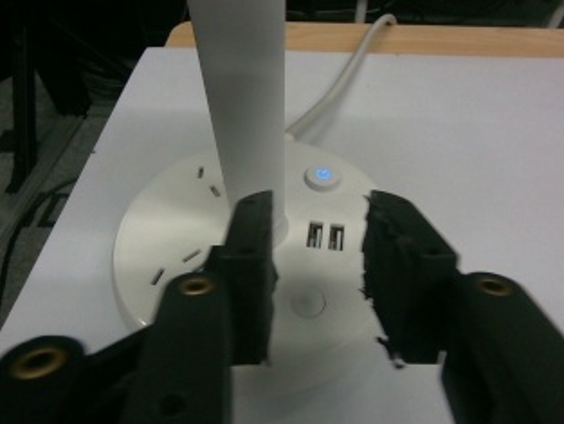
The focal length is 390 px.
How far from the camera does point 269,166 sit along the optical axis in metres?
0.13

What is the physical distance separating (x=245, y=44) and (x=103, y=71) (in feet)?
4.00

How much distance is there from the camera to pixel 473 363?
0.06m

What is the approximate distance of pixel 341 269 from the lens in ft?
0.49

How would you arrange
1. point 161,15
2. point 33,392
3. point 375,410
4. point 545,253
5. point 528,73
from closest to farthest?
point 33,392 < point 375,410 < point 545,253 < point 528,73 < point 161,15

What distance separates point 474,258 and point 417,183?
5.3 centimetres

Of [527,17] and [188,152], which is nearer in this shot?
[188,152]

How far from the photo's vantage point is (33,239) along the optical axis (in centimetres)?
98.1

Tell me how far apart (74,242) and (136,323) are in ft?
0.27

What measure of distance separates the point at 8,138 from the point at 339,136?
1.31 metres

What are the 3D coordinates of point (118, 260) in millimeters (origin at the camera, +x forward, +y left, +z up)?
(155, 65, -19)

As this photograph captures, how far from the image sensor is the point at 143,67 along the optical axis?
0.993 ft

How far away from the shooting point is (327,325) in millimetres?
135

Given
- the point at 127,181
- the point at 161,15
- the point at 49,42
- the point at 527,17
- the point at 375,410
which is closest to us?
the point at 375,410

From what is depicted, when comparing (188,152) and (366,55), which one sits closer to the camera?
(188,152)

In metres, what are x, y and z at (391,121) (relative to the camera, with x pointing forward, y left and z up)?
(0.256, -0.072, 0.059)

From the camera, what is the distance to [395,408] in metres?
0.14

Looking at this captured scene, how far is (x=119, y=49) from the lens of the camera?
1174 millimetres

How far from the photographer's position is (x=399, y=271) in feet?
0.27

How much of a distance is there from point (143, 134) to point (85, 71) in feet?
3.52

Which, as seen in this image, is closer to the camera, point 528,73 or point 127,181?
point 127,181

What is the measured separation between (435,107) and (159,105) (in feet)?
0.62

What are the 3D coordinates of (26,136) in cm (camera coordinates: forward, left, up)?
(104.3, 68.4, 20.2)
